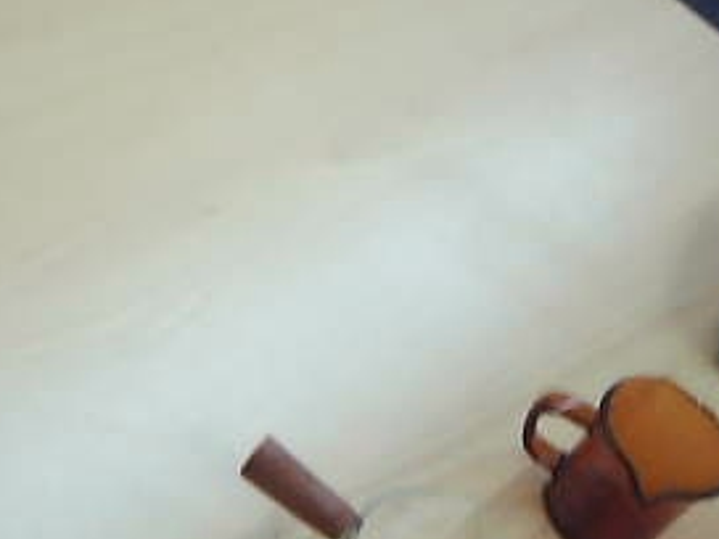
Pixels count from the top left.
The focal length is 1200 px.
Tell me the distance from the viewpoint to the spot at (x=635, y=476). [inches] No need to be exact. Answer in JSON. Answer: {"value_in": 19}
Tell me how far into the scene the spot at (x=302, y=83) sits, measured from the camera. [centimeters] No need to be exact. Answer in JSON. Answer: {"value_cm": 67}
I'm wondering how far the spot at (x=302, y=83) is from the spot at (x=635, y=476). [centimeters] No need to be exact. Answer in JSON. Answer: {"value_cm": 30}
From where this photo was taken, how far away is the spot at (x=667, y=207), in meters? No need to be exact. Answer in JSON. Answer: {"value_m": 0.71}
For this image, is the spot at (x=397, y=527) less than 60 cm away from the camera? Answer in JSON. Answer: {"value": true}
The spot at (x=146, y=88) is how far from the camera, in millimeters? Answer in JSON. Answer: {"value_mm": 622}
